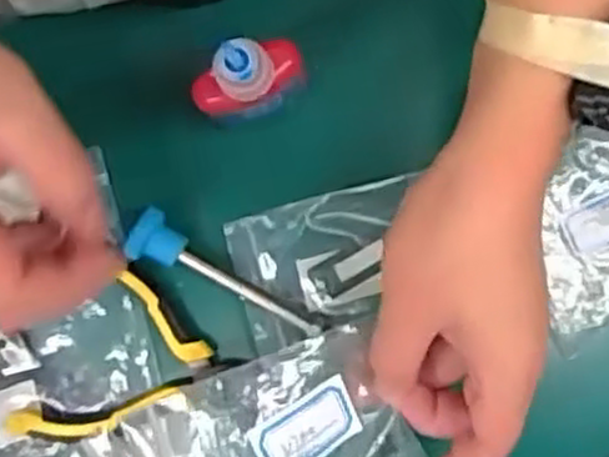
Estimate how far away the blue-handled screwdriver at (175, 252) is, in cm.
49.9
